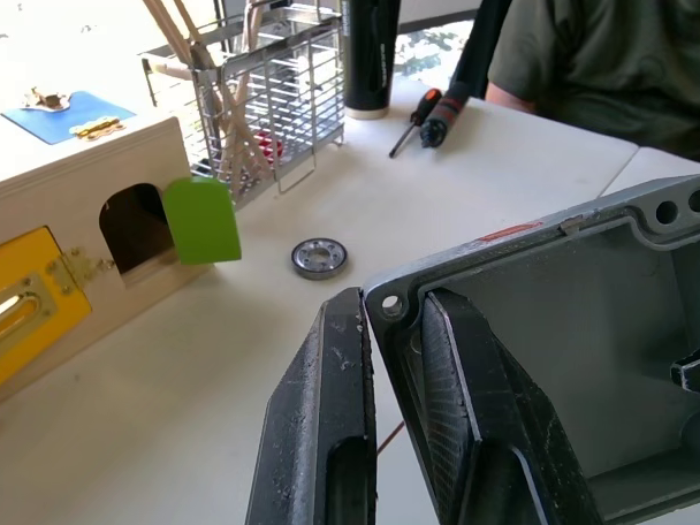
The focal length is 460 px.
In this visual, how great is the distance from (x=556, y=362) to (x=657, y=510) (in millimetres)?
41

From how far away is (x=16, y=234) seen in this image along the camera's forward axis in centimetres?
24.3

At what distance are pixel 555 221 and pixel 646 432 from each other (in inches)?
2.52

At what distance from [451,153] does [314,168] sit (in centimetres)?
16.0

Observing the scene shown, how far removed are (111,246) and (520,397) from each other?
321 millimetres

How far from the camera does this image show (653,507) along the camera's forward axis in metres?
0.11

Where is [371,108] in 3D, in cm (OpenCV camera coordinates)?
(2.7, -19.2, 56.7)

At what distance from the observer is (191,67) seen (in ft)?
1.11

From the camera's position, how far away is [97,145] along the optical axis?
10.30 inches

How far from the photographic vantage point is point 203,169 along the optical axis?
40.2cm

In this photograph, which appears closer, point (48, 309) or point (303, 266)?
point (48, 309)

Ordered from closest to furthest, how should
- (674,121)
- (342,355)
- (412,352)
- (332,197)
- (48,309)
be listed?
(342,355) → (412,352) → (48,309) → (332,197) → (674,121)

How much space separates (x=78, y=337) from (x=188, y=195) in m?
0.12

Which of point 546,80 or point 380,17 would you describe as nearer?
point 380,17

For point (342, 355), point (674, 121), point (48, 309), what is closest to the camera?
point (342, 355)

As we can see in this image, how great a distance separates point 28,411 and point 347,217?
0.28 meters

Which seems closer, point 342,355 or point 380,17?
point 342,355

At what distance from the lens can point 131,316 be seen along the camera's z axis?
1.090ft

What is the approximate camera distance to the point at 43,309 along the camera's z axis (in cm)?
26.8

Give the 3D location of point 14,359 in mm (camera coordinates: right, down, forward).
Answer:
(-197, 57, 261)

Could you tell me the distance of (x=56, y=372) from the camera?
293mm

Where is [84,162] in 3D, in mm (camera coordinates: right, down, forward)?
(-154, -58, 259)

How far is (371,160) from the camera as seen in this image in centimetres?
50.3
